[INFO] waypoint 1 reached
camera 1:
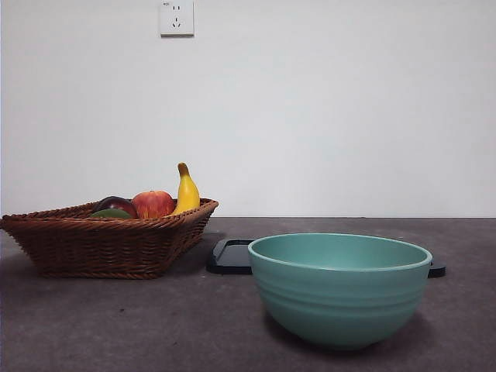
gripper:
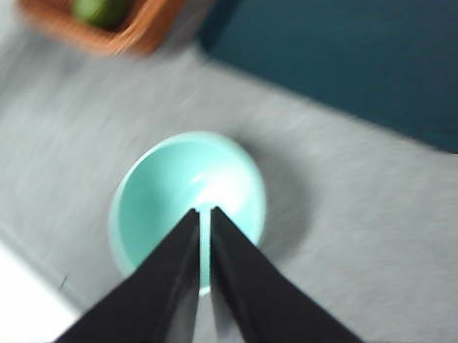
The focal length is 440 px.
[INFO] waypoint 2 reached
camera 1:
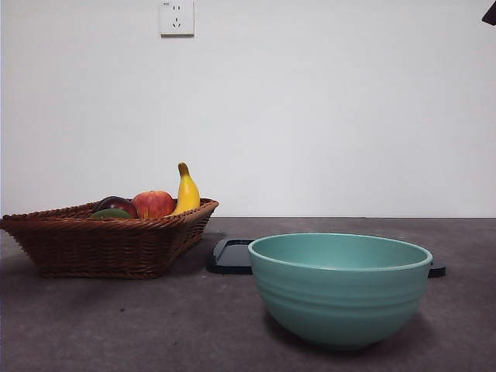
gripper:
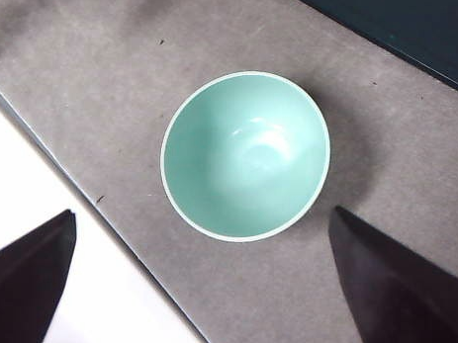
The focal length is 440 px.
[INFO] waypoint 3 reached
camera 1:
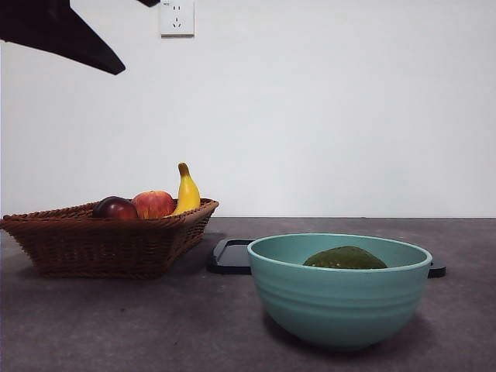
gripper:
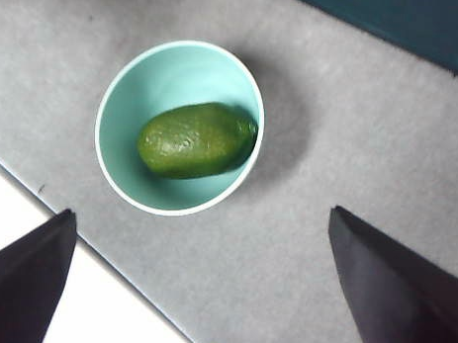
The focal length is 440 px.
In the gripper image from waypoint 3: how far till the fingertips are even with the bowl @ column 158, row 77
about 22.1 centimeters
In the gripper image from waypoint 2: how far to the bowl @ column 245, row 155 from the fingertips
about 23.7 centimeters
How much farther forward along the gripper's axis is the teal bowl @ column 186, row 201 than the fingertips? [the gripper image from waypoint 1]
about 22.9 centimeters
